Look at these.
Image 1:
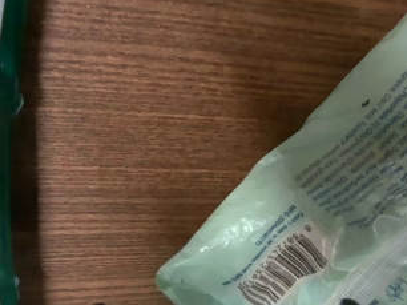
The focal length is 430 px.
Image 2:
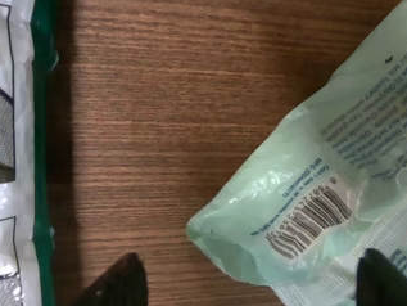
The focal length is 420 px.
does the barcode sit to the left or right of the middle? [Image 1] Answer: right
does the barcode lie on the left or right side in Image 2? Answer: right
